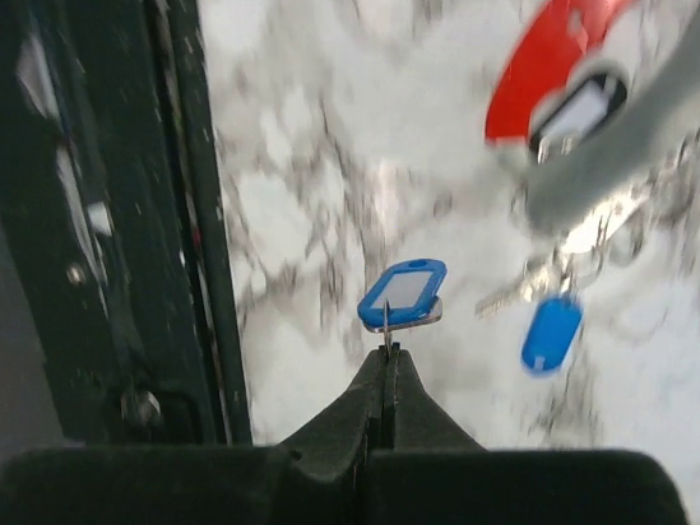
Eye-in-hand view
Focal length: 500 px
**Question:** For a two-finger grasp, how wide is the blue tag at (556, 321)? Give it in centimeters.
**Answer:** 2.2cm

